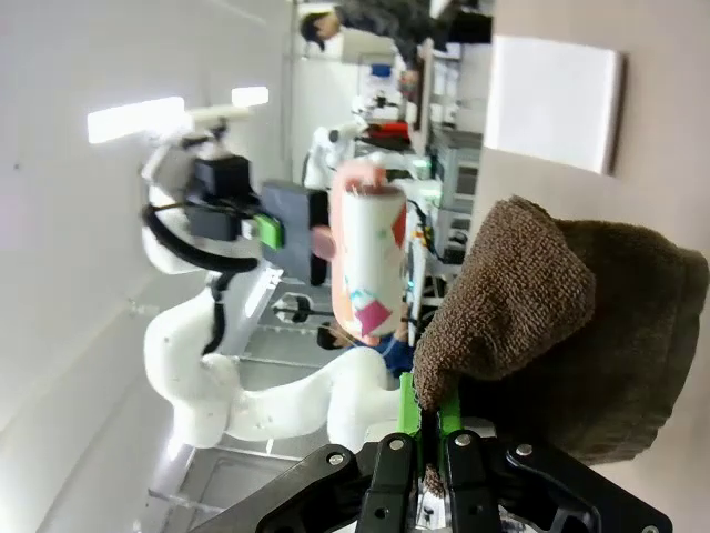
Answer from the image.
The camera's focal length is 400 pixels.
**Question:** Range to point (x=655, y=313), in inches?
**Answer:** Roughly 4.5 in from the viewpoint.

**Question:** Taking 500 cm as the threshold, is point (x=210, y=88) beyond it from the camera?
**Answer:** no

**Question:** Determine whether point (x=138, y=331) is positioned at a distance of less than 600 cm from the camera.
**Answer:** yes

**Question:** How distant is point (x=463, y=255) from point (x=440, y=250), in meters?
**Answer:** 0.126 m

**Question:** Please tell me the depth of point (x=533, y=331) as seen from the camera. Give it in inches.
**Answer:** 4.0 in.

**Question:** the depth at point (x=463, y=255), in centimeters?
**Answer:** The camera is 211.7 cm from point (x=463, y=255).

